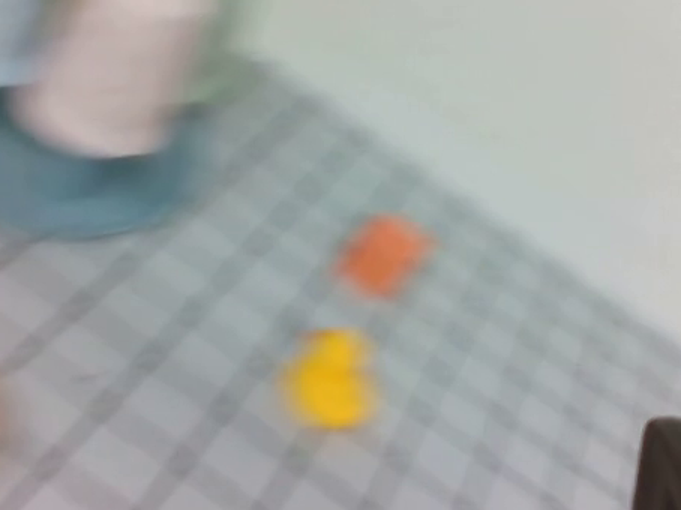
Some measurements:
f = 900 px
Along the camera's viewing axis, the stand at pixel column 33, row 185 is 19.2 inches out.
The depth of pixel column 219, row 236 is 20.7 inches.
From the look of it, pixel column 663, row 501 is 4.0 inches from the camera.
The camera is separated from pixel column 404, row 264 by 20.9 inches.
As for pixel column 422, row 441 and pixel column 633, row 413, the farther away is pixel column 633, row 413.
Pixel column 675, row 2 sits 21.0 inches from the camera.
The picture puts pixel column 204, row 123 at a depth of 22.9 inches.
